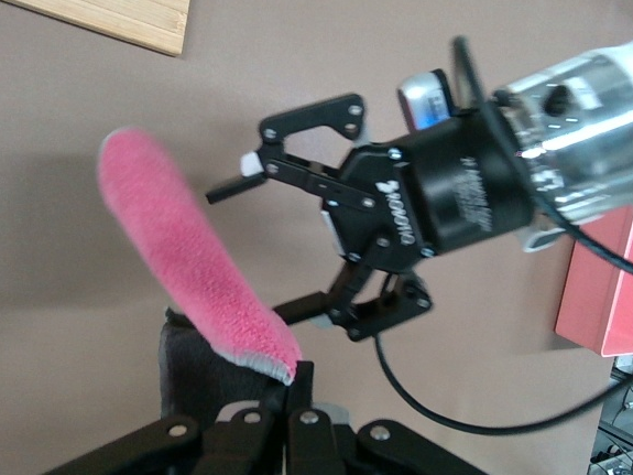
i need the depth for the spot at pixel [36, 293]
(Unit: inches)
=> 16.8 in
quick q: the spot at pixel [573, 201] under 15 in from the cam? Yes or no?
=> yes
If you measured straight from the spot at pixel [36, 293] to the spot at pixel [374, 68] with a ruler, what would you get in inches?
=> 18.8 in
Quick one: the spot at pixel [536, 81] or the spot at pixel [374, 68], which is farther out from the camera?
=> the spot at pixel [374, 68]
